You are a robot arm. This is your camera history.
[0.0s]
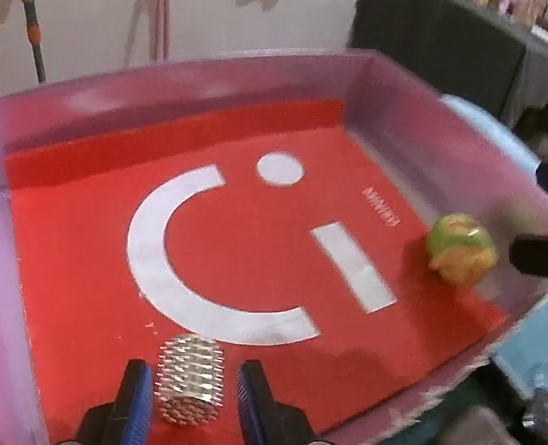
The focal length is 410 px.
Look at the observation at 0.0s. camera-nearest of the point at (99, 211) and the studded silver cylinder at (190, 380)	the studded silver cylinder at (190, 380)
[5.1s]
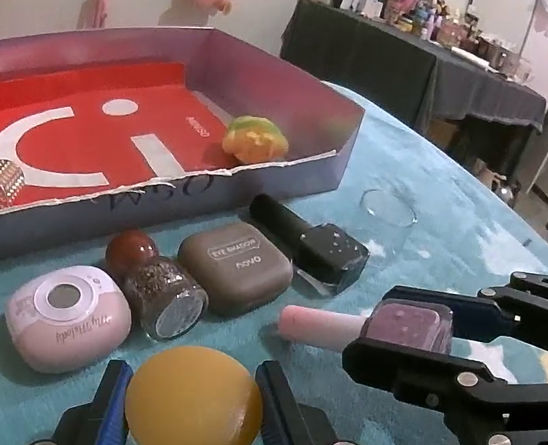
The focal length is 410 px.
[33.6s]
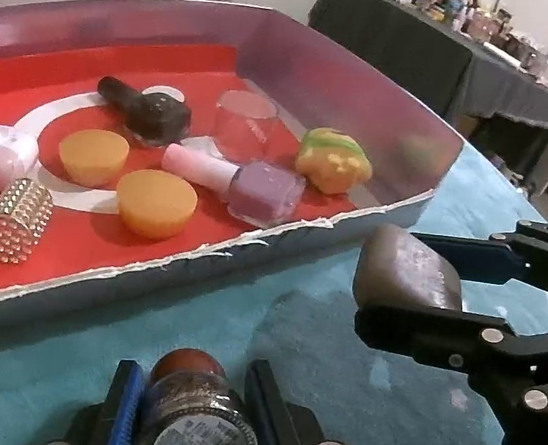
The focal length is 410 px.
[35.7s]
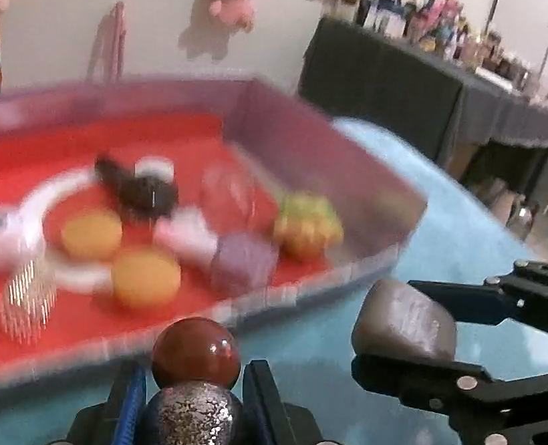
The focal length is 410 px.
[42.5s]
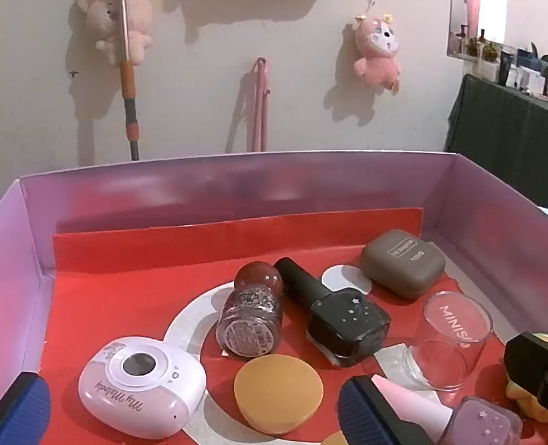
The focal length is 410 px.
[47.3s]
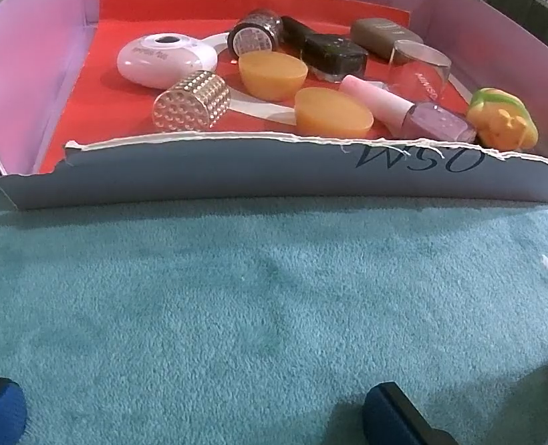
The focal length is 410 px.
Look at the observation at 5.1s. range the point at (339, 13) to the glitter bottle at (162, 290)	142.7 cm
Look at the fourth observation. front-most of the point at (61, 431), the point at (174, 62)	the point at (61, 431)
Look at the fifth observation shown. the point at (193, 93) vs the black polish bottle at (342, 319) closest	the black polish bottle at (342, 319)
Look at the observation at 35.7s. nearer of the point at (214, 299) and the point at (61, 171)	the point at (214, 299)
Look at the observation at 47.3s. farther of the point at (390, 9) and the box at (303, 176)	the point at (390, 9)
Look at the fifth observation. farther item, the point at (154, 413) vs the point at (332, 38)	the point at (332, 38)
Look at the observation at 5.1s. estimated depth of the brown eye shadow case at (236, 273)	19.0 cm
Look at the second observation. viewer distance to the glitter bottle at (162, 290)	16.1 cm
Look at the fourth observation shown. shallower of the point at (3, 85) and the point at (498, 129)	the point at (3, 85)
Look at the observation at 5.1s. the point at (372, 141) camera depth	42.5 cm
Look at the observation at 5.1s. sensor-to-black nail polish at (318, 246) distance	22.2 cm
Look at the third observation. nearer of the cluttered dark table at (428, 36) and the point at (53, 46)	the point at (53, 46)
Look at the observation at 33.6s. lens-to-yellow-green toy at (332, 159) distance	23.1 cm
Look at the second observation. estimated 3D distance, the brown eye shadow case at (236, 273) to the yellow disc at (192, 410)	9.8 cm
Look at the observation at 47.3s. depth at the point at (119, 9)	26.7 cm
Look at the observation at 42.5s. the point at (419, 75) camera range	131.0 cm
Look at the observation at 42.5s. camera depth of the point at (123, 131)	113.2 cm
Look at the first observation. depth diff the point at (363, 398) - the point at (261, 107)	-11.2 cm
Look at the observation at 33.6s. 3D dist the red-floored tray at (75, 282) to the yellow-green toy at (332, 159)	16.0 cm
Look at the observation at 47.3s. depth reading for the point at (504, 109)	20.1 cm
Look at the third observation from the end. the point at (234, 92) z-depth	38.0 cm
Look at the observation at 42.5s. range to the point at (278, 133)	127.4 cm
